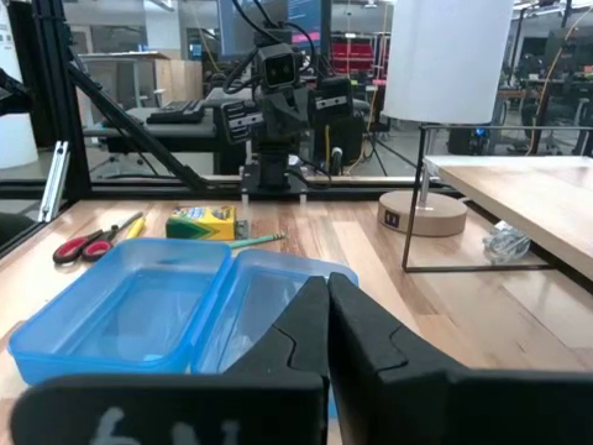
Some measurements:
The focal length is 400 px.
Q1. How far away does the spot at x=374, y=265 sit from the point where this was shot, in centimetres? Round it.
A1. 53

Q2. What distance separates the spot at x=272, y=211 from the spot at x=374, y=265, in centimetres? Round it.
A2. 24

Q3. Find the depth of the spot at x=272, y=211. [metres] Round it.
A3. 0.70

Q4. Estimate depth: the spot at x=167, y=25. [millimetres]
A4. 2929

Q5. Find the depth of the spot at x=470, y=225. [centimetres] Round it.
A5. 66

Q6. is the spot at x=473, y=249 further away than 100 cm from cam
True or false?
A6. False.

